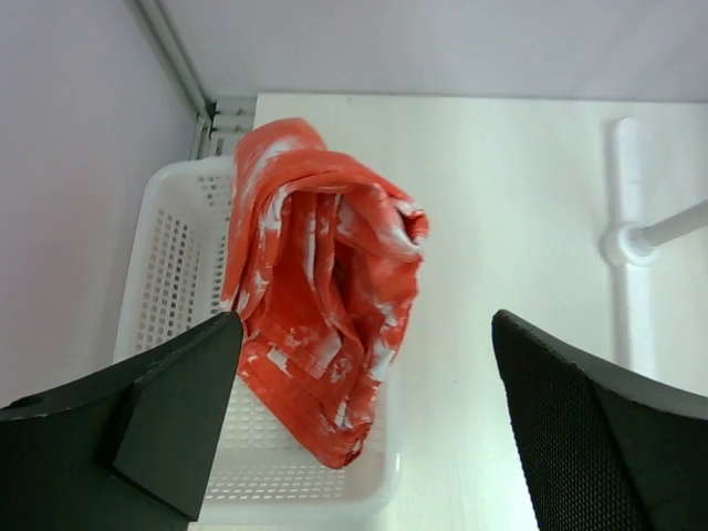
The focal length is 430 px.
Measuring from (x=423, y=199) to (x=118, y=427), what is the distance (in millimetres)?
521

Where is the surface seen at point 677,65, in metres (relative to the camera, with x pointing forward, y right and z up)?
(0.556, 0.413, 0.261)

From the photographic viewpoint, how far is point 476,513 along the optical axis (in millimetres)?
448

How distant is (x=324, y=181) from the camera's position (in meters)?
0.282

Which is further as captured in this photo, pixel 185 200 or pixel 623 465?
pixel 185 200

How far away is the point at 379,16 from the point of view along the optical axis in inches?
19.74

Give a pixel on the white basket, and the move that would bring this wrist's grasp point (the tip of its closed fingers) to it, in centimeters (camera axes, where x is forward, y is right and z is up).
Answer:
[166, 288], offset (32.0, -21.1, -0.5)

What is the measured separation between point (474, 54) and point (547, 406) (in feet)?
1.807

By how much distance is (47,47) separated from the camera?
0.351 metres

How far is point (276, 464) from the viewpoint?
449 millimetres

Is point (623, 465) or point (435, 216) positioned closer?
point (623, 465)

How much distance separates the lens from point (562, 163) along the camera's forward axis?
0.588 metres

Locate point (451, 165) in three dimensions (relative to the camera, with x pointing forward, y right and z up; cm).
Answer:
(58.6, 12.5, 13.7)

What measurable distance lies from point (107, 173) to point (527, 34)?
0.503 metres

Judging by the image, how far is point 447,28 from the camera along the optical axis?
513 mm

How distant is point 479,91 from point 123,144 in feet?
1.532

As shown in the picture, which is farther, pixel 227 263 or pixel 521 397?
pixel 227 263

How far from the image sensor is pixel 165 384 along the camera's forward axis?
3.80 inches
